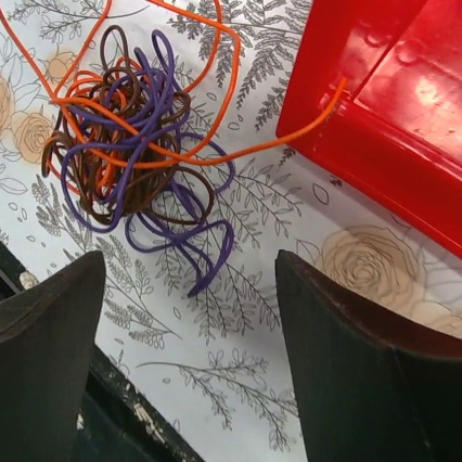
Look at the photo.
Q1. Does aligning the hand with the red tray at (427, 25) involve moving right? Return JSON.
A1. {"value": true}

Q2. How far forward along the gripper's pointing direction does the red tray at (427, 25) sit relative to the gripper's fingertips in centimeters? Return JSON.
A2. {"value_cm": 6.4}

